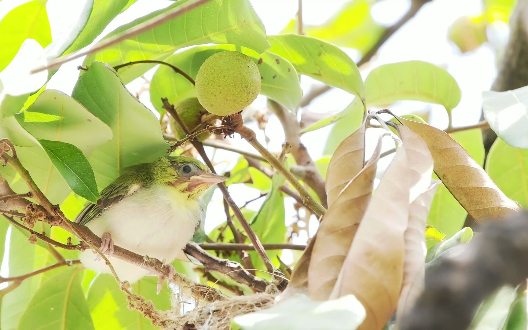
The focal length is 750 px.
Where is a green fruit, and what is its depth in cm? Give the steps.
Location: (227, 83)
Edges: (201, 104), (254, 62)
Span in pixels = √((254 - 201)² + (104 - 62)²) = 68 px
True span ≈ 3.0 cm
Depth = focal length · true span / span in pixels = 750 · 3.0 / 68 = 33.1 cm
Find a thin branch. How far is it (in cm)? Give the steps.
Location: (221, 188)
Edges: (165, 97), (272, 272)
Span in pixels = √((272 - 165)² + (272 - 97)²) = 205 px
True span ≈ 10.8 cm
Depth = focal length · true span / span in pixels = 750 · 10.8 / 205 = 39.5 cm
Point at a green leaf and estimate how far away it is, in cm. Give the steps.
Location: (194, 59)
Edges: (119, 71), (298, 78)
Span in pixels = √((298 - 119)² + (78 - 71)²) = 179 px
True span ≈ 9.4 cm
Depth = focal length · true span / span in pixels = 750 · 9.4 / 179 = 39.4 cm
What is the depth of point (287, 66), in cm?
38.5
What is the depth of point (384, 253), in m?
0.276
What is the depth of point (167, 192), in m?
0.448
